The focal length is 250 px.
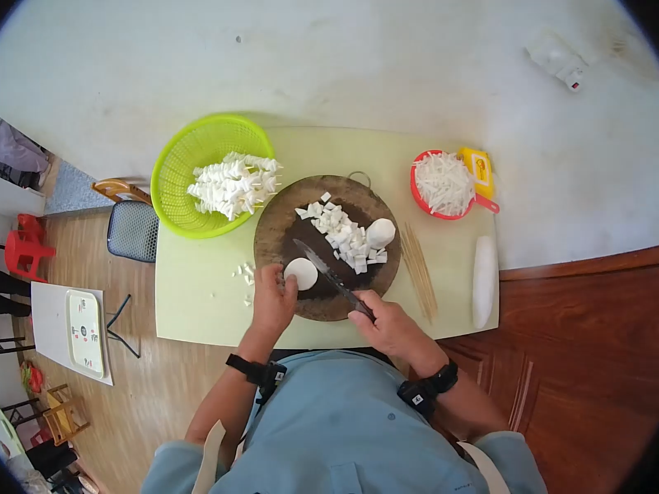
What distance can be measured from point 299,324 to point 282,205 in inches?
11.88

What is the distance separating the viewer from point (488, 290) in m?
0.563

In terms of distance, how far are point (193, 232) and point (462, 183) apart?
24.33 inches

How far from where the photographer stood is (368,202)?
0.592m

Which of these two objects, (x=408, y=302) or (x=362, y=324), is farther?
(x=408, y=302)

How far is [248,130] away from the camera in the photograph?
0.549 metres

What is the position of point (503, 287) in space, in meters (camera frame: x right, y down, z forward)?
(0.519, 0.121, 0.620)

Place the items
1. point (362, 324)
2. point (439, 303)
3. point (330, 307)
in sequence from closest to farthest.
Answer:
1. point (362, 324)
2. point (330, 307)
3. point (439, 303)

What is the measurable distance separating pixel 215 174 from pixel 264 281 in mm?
270

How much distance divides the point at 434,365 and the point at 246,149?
629 millimetres

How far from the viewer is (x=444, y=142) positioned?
0.649 meters

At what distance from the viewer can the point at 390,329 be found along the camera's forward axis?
34.3 centimetres

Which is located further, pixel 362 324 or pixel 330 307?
pixel 330 307

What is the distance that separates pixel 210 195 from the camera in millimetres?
497

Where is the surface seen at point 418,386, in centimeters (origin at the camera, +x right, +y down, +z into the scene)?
(13.4, 20.8, 32.1)

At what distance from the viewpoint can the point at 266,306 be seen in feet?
1.328

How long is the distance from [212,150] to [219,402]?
0.591m

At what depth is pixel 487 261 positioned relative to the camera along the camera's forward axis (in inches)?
22.76

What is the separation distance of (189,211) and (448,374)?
0.647m

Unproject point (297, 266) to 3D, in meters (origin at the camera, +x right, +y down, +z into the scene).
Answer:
(-0.058, 0.035, 0.463)

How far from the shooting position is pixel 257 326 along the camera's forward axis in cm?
39.6

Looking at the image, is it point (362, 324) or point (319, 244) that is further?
point (319, 244)

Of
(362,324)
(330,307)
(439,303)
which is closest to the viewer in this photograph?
(362,324)
